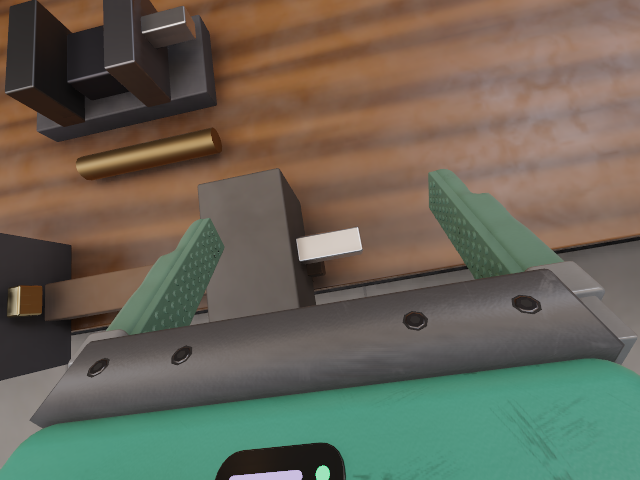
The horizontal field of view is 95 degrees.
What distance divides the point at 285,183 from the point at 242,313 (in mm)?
102

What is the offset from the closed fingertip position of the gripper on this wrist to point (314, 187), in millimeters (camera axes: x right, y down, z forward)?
(-5, -40, 149)

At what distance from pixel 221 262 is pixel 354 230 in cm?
10.0

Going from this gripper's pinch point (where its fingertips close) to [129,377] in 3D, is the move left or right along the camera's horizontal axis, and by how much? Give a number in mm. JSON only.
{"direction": "left", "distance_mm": 40}

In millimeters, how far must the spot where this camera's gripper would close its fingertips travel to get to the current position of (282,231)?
62

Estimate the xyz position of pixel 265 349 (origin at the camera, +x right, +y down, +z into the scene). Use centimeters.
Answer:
(-1.1, 2.3, 6.1)

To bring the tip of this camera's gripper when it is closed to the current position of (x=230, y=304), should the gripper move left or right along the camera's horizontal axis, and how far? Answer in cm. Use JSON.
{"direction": "left", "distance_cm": 6.1}

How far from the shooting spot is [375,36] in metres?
0.324

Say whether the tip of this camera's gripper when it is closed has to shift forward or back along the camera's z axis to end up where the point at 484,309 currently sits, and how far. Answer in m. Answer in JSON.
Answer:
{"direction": "back", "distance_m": 0.095}

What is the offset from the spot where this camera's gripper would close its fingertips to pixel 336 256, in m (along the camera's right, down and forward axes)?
(0.013, 0.027, 0.072)

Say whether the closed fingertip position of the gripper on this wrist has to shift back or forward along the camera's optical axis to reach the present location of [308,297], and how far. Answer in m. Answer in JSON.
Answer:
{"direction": "forward", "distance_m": 0.088}

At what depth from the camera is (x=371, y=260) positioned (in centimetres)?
28.1

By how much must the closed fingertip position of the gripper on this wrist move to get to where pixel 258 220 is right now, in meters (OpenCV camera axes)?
(-0.043, 0.000, 0.059)

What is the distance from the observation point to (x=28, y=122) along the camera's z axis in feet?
1.179

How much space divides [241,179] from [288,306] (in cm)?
9.9

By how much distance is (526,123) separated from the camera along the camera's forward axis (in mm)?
287

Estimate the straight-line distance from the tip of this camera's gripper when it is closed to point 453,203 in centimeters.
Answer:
6.5

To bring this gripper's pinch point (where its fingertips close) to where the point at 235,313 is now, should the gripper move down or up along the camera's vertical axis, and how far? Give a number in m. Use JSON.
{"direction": "down", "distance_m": 0.065}

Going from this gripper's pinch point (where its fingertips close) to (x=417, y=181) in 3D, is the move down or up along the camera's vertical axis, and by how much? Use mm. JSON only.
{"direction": "up", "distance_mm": 43}

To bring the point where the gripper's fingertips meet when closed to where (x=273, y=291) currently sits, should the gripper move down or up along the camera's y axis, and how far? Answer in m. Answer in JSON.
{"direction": "down", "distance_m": 0.049}
